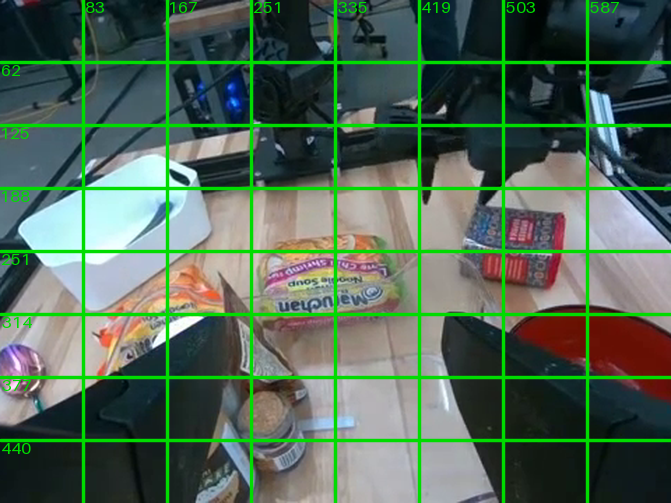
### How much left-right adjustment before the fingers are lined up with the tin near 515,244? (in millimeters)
184 millimetres right

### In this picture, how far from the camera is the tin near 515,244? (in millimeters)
411 millimetres

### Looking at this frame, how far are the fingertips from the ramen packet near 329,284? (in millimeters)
308 millimetres

